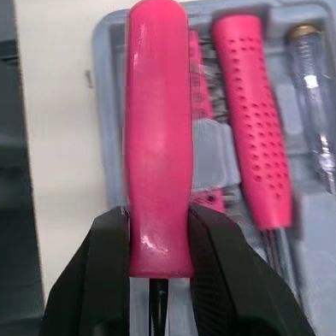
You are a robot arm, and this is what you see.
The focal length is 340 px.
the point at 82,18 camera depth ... 18 cm
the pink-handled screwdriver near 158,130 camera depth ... 9 cm
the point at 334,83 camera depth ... 16 cm
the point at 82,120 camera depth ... 17 cm
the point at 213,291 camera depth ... 7 cm
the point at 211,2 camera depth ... 16 cm
